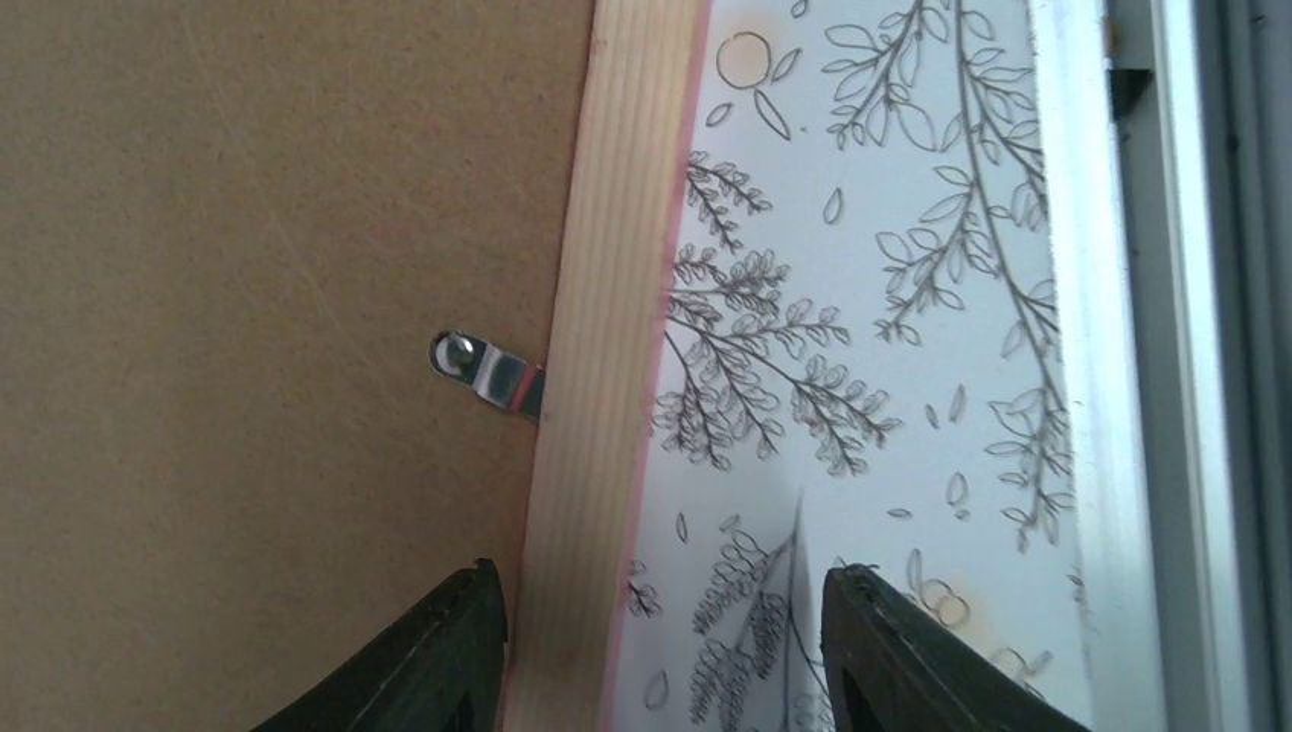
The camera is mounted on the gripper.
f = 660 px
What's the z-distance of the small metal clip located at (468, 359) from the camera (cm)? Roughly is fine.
11 cm, roughly.
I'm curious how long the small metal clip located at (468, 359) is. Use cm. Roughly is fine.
Around 2 cm, longest side.
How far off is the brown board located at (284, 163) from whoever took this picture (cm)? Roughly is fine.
It's roughly 11 cm from the lens.
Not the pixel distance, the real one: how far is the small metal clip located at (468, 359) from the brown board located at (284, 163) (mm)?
Around 47 mm, point to point.
